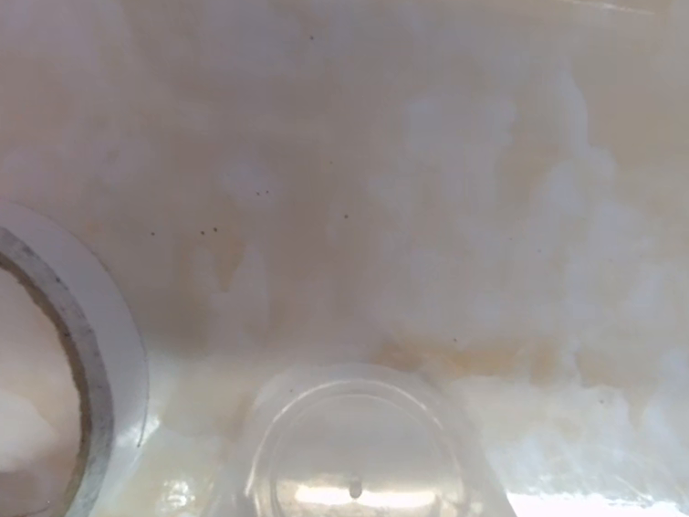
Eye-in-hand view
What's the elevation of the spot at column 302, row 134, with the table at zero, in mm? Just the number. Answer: 0
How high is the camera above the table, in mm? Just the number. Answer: 154
